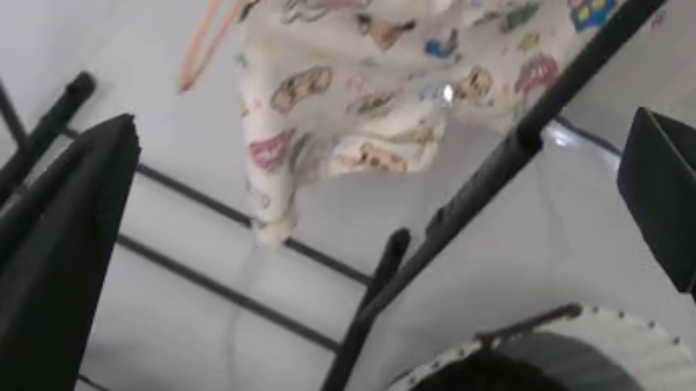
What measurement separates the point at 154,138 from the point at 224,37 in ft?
0.957

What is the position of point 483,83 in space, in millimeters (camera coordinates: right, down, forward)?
(126, -106, 608)

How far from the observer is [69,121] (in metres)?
1.275

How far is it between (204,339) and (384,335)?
1.118 feet

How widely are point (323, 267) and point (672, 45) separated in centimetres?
78.1

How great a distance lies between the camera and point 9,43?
1.322 metres

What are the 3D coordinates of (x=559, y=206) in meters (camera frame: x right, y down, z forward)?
(0.459, 0.022, 1.435)

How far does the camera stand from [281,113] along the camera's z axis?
51.4 centimetres

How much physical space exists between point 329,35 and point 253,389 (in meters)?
0.870

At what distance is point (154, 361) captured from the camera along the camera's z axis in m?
1.152

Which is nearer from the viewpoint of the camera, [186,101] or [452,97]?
[452,97]

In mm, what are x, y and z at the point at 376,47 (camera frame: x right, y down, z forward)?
(20, -110, 476)

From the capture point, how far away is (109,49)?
136.4 centimetres

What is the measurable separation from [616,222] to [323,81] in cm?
112.7

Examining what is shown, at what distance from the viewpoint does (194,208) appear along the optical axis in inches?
49.93

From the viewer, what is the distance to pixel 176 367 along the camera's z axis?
115.5 cm

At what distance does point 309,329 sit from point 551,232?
1.854 ft

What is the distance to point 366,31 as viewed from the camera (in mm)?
446

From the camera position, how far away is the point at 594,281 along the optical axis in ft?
4.573

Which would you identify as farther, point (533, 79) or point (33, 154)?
point (33, 154)

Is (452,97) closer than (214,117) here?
Yes

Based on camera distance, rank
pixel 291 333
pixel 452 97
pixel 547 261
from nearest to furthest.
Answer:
pixel 452 97 → pixel 291 333 → pixel 547 261

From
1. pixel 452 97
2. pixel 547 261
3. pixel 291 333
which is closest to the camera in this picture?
pixel 452 97
